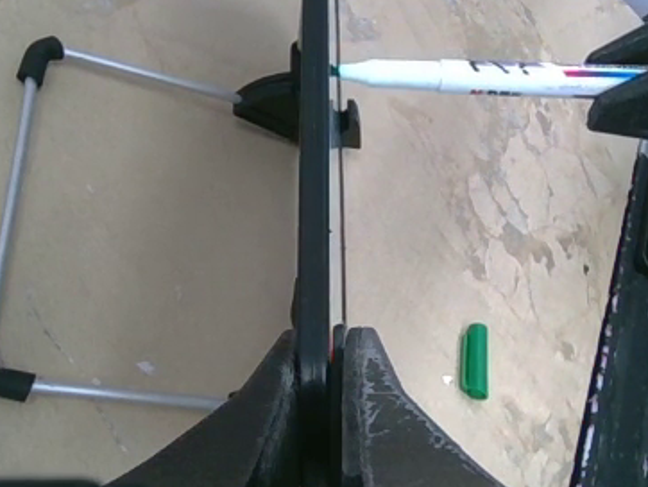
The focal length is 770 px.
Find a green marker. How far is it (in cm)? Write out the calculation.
Location: (477, 335)
Opposite edges: (473, 324), (473, 398)
Span in the image = 398 - 324 = 74 px
True span ≈ 4.1 cm
Depth = focal length · true span / span in the image = 770 · 4.1 / 74 = 42.7 cm
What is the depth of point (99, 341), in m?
0.302
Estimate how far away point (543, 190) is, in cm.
53.9
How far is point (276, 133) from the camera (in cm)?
40.6
